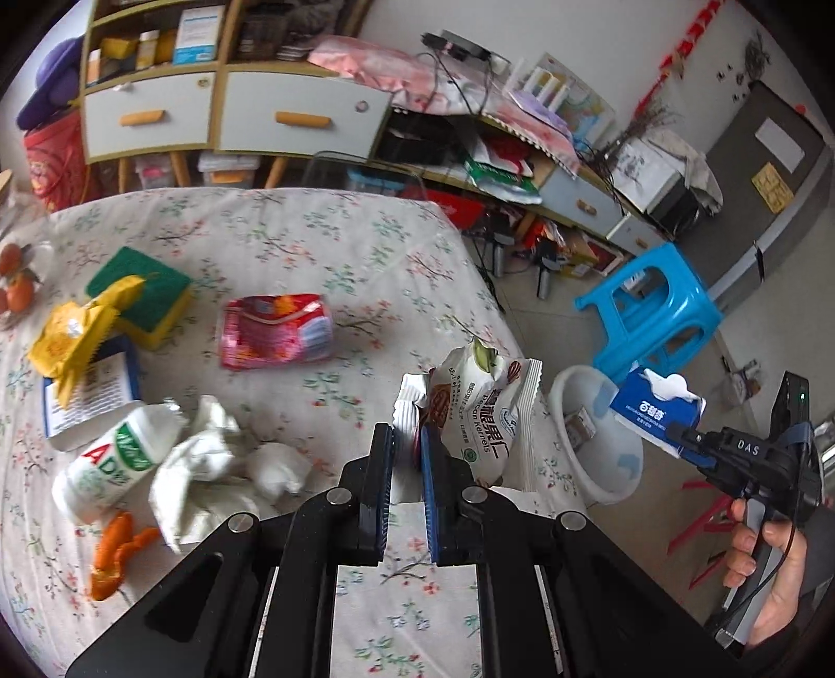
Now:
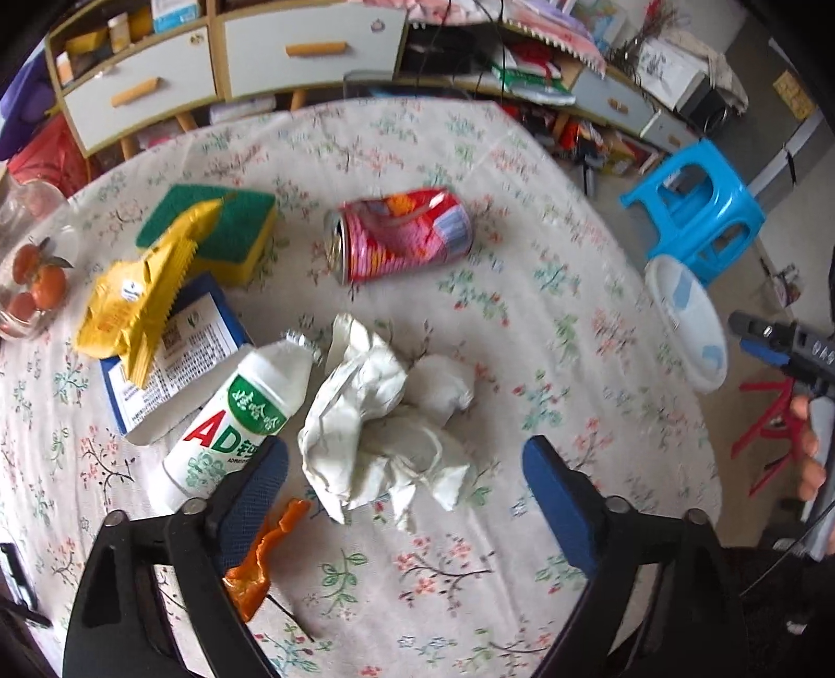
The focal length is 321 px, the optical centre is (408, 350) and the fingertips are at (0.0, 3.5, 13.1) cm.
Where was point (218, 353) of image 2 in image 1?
[118, 400]
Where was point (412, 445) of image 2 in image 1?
[235, 510]
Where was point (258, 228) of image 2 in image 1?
[168, 307]
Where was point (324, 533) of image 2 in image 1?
[169, 560]
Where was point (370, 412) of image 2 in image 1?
[198, 475]
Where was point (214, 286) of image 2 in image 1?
[129, 346]
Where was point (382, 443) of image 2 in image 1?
[213, 501]
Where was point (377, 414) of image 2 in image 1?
[203, 478]
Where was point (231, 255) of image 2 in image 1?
[146, 325]
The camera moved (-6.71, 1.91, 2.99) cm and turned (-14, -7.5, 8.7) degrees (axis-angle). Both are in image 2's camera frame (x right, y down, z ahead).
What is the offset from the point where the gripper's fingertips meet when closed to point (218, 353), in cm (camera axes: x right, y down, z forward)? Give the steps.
Same point in image 1: (118, 400)
Lens distortion: too large to triangulate
Depth by eye ≈ 13.8 cm
Right of the camera ≈ -9.3 cm
Down from the camera ≈ 0.1 cm
From the fingertips = (right, down, depth) - fingertips = (-9.3, 0.1, 13.8) - (0.0, 3.5, 13.1) = (-9.3, -3.4, 0.7) cm
Would the fingertips close on that exact spot? no
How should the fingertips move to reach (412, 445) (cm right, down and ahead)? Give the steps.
Same point in image 1: (235, 510)
Lens distortion: too large to triangulate
Depth by eye ≈ 15.0 cm
Right of the camera ≈ 0.2 cm
Down from the camera ≈ 4.6 cm
From the fingertips = (right, down, depth) - fingertips = (0.2, 4.6, 15.0) - (0.0, 3.5, 13.1) = (0.2, 1.1, 1.9) cm
Would the fingertips close on that exact spot? no
